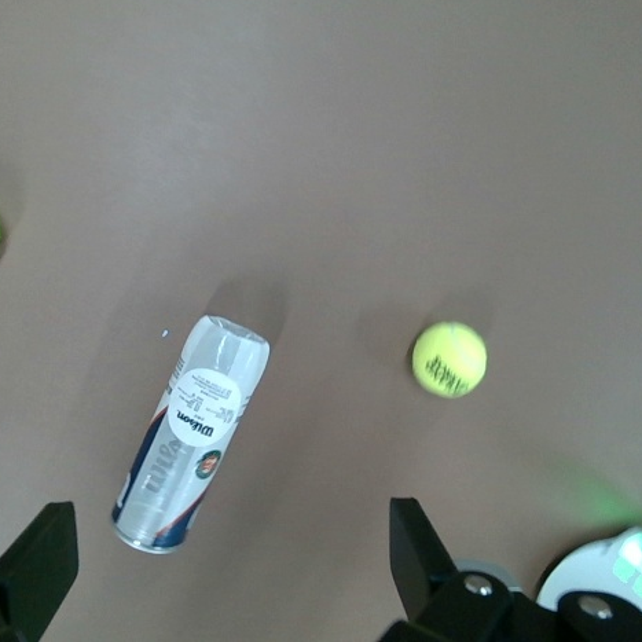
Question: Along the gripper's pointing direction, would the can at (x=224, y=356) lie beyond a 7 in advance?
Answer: Yes.

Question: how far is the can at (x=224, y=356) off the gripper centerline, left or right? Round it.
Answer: Left: 1 in.

